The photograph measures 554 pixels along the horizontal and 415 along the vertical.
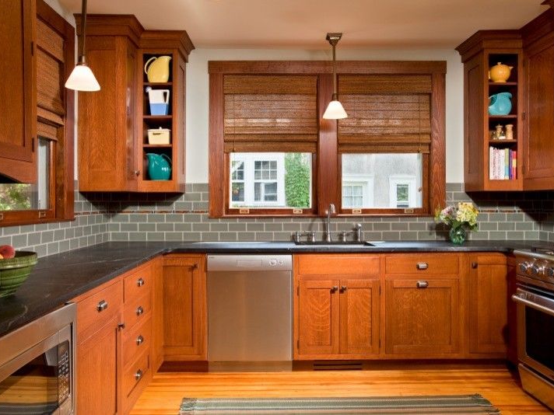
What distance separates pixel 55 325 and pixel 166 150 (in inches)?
89.6

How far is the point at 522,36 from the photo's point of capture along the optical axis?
347 cm

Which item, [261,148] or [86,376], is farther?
[261,148]

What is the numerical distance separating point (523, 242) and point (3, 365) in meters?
3.75

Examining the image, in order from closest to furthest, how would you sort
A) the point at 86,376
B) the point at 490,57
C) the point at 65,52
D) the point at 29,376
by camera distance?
the point at 29,376, the point at 86,376, the point at 65,52, the point at 490,57

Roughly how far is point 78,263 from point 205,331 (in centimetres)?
115

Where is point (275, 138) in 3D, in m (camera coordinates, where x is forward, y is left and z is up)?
(3.84, 0.02, 0.59)

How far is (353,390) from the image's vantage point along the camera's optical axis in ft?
9.90

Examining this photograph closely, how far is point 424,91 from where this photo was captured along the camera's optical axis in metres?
3.86

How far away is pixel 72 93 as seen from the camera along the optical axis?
10.4 feet

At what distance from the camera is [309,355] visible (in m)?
3.30

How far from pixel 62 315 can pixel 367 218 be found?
8.97ft

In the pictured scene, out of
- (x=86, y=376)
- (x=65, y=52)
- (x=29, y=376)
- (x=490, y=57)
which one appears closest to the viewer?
(x=29, y=376)

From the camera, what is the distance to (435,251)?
10.8 feet

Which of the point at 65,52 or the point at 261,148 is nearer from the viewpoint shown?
the point at 65,52

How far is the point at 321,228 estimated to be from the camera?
12.7ft

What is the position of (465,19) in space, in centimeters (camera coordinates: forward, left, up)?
(328, -139, 138)

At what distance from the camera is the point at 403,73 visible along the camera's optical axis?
3844 mm

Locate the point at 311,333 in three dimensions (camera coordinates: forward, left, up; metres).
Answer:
(3.29, -0.25, -0.92)

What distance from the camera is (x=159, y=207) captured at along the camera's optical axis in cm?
385

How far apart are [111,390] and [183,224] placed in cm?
178

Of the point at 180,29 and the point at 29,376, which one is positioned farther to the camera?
the point at 180,29

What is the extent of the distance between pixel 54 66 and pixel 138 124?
73 cm
